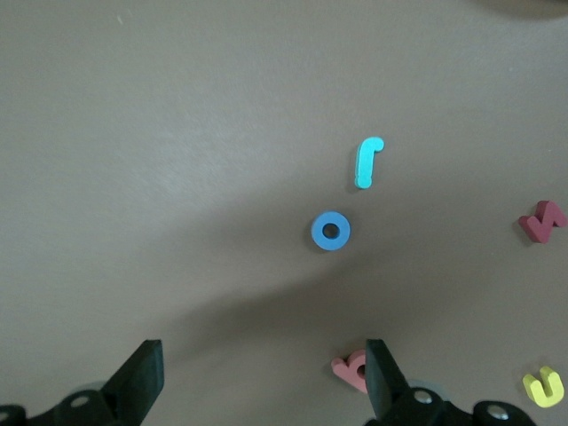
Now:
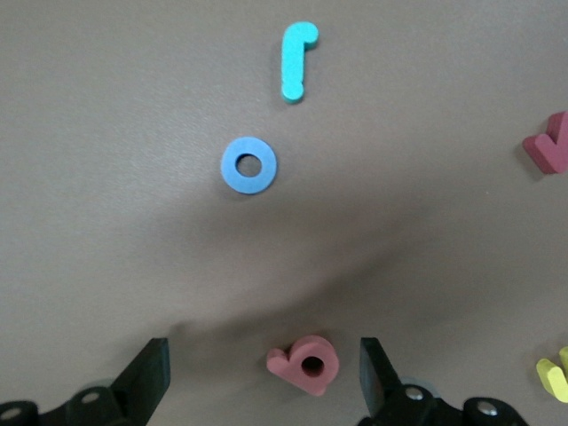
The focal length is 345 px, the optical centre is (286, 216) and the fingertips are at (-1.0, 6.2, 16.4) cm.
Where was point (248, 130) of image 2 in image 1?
[332, 206]
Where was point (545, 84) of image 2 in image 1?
[536, 180]
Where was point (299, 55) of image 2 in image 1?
[370, 159]
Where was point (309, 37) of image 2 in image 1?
[377, 147]
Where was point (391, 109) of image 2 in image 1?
[429, 195]
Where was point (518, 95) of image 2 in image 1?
[517, 187]
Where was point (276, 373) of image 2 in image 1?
[341, 376]
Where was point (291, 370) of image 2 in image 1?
[351, 374]
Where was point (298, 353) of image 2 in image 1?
[355, 362]
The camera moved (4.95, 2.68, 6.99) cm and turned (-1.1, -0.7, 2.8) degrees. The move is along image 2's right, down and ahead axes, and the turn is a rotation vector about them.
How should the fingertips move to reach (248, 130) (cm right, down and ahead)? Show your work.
Match in image 1: (332, 206)
Lens distortion: small
With the camera's turn undone = (332, 206) rotated by (1.1, 0.7, -2.8) degrees = (336, 197)
Shift in x = 336 − 248 = 88 px
Pixels from centre = 336 − 286 = 50 px
Depth = (focal length × move right − pixels from centre × move ahead) / shift = (345 × 4.95 − 50 × 6.99) / 88 = (1707.75 − 349.5) / 88 = 1358.25 / 88 = 15.4 cm
Right of the camera = (x − centre x) × depth / focal length = (248 − 286) × 15.4 / 345 = -1.7 cm
Down from the camera = (y − centre y) × depth / focal length = (130 − 216) × 15.4 / 345 = -3.8 cm
Offset = (right, down, depth) − fingertips = (-1.7, -3.8, 15.4) − (-1.0, 6.2, 16.4) = (-0.7, -10.0, -1.0) cm
Between the fingers? no
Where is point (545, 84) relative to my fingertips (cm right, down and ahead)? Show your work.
Match in image 1: (536, 180)
Lens distortion: small
With the camera's turn undone = (536, 180) rotated by (1.1, 0.7, -2.8) degrees = (541, 161)
Shift in y = 161 − 84 = 77 px
Pixels from centre = 161 − 216 = -55 px
Depth = (focal length × move down − pixels from centre × move ahead) / shift = (345 × 2.68 − (-55) × 6.99) / 77 = (924.6 − (-384.45)) / 77 = 1309.05 / 77 = 17.0 cm
Right of the camera ≈ 12.9 cm
Down from the camera ≈ -6.6 cm
Offset = (right, down, depth) − fingertips = (12.9, -6.6, 17.0) − (-1.0, 6.2, 16.4) = (13.9, -12.8, 0.6) cm
Between the fingers? no
